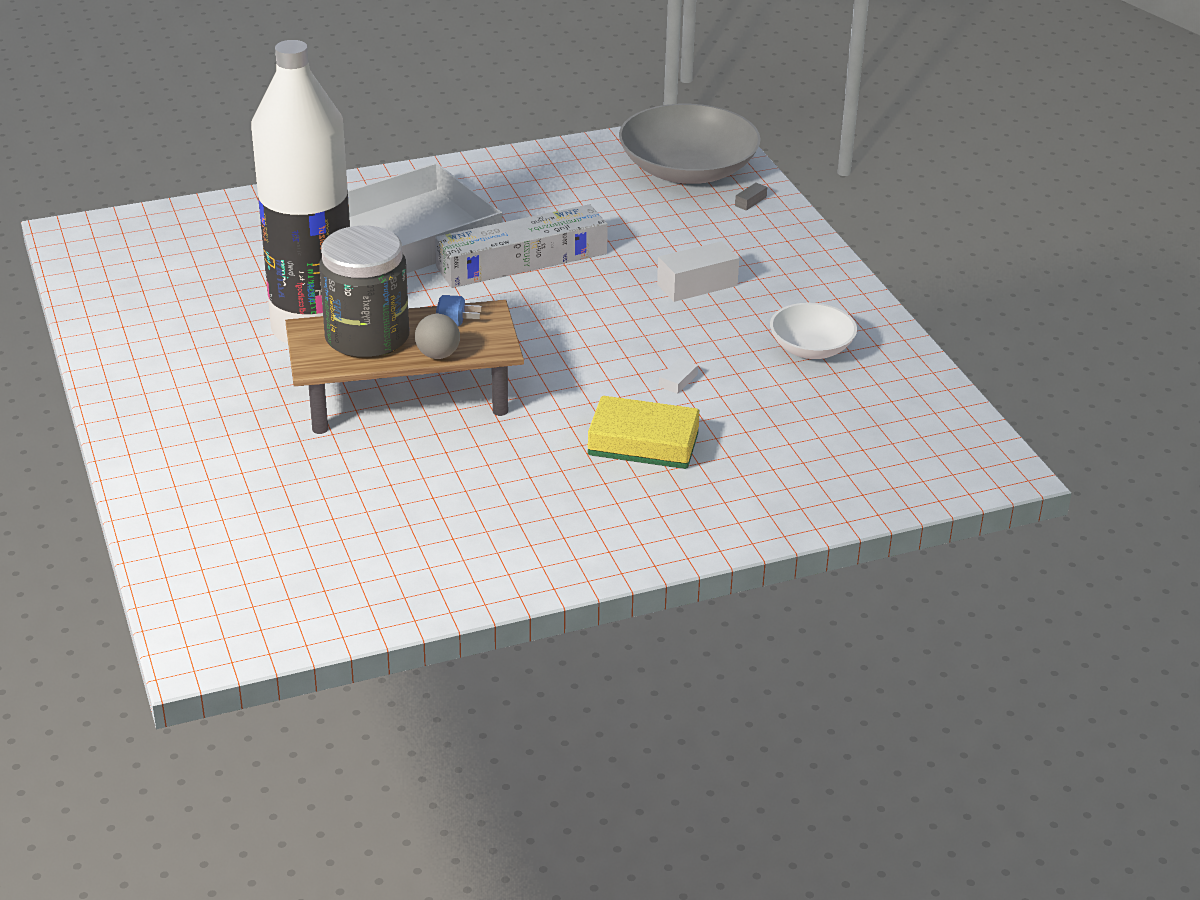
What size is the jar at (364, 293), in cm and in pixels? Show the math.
Actual size ≈ 12.3 cm
Endpoints: (359, 226), (369, 357)
Size in the image = sqrt((369 - 359)^2 + (357 - 226)^2) = 131 px
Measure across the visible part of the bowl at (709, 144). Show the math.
Actual size ≈ 16.0 cm
Endpoints: (622, 144), (759, 144)
Size in the image = 759 - 622 = 137 px
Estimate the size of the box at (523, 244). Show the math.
Actual size ≈ 19.1 cm
Endpoints: (436, 263), (607, 226)
Size in the image = sqrt((607 - 436)^2 + (263 - 226)^2) = 175 px
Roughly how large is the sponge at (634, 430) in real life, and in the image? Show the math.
Actual size ≈ 9.9 cm
Endpoints: (591, 424), (695, 439)
Size in the image = sqrt((695 - 591)^2 + (439 - 424)^2) = 105 px
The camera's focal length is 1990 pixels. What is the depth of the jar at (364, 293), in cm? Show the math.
Distance = focal length * actual size / size in the image = 1990 * 12.3 / 131 = 186.8 cm
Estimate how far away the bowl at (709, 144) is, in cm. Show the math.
Distance = focal length * actual size / size in the image = 1990 * 16.0 / 137 = 232.4 cm
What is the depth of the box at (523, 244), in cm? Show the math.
Distance = focal length * actual size / size in the image = 1990 * 19.1 / 175 = 217.2 cm
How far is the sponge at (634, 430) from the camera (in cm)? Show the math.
Distance = focal length * actual size / size in the image = 1990 * 9.9 / 105 = 187.6 cm
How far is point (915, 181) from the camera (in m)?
4.24
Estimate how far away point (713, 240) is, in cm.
220.6
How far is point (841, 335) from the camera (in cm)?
203.9
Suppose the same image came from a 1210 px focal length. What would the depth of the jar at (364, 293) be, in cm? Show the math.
Distance = focal length * actual size / size in the image = 1210 * 12.3 / 131 = 113.6 cm
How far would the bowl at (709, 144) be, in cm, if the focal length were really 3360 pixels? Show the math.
Distance = focal length * actual size / size in the image = 3360 * 16.0 / 137 = 392.4 cm
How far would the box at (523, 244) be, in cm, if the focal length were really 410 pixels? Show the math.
Distance = focal length * actual size / size in the image = 410 * 19.1 / 175 = 44.7 cm
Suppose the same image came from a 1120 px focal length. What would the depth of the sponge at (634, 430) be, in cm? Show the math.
Distance = focal length * actual size / size in the image = 1120 * 9.9 / 105 = 105.6 cm
